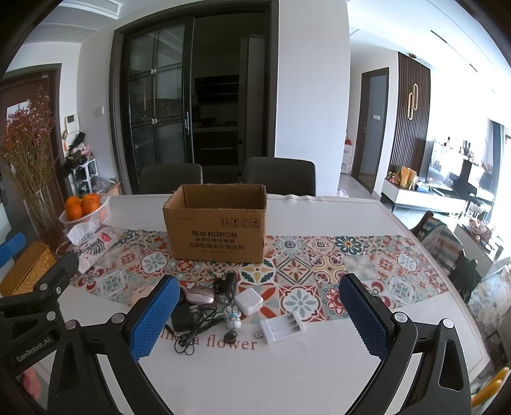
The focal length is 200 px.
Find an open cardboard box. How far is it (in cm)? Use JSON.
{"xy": [217, 231], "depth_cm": 41.8}
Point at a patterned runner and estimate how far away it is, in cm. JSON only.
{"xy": [319, 277], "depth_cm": 43.5}
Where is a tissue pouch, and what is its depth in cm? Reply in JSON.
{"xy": [95, 245], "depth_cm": 42.2}
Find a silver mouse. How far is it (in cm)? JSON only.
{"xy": [200, 294], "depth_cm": 35.5}
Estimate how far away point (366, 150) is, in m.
3.235
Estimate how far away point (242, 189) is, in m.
0.505
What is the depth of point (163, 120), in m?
1.467
